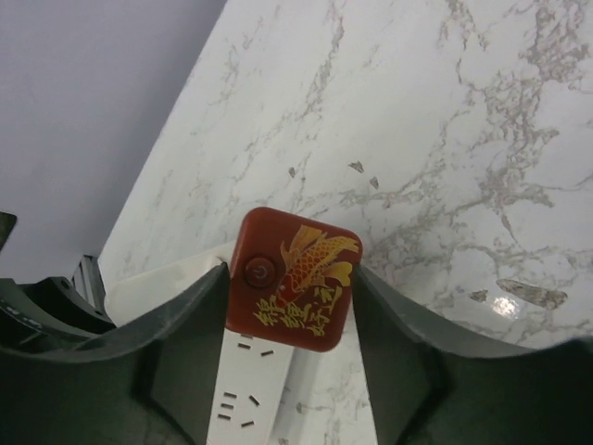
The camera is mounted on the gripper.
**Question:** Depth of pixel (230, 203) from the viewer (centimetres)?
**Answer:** 34cm

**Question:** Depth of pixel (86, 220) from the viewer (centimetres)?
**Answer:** 57cm

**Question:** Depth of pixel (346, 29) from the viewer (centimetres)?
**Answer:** 29cm

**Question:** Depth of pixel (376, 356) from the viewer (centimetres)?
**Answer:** 11cm

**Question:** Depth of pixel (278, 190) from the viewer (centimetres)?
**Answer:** 30cm

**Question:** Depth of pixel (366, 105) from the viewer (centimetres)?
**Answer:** 25cm

